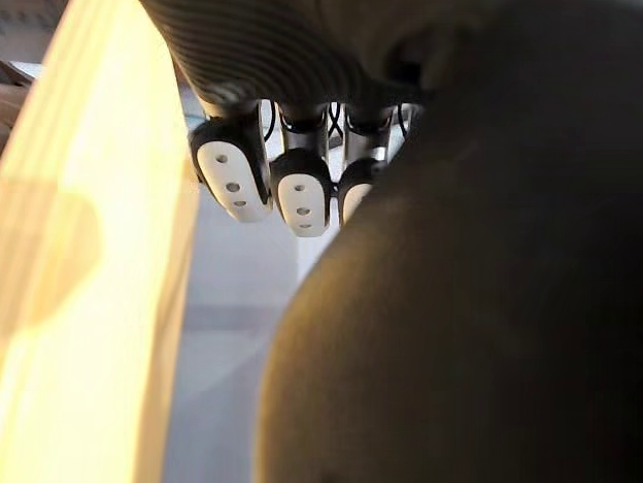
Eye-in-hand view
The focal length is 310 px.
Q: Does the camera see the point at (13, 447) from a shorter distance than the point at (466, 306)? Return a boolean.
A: false
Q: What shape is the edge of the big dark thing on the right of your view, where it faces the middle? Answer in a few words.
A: Smoothly curved, bulging outward
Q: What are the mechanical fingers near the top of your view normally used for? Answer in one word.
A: Gripping
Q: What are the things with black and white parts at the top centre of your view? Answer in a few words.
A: Robotic fingers
